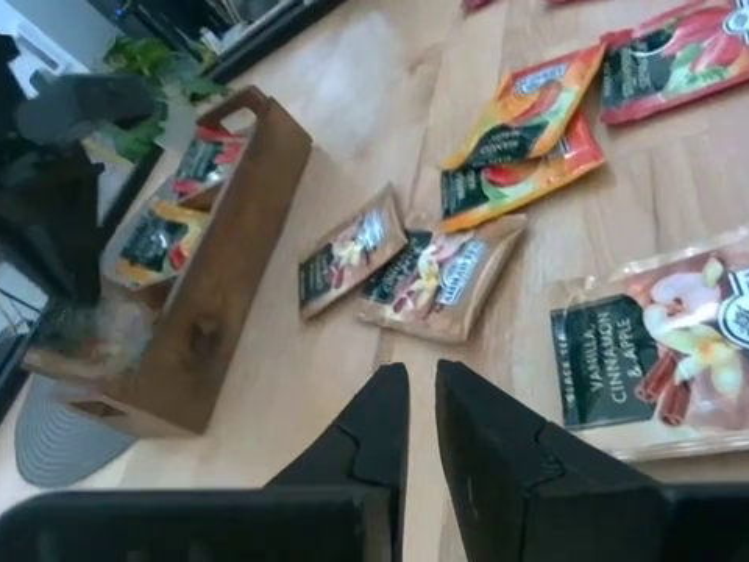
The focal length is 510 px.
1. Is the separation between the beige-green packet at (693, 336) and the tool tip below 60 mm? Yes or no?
no
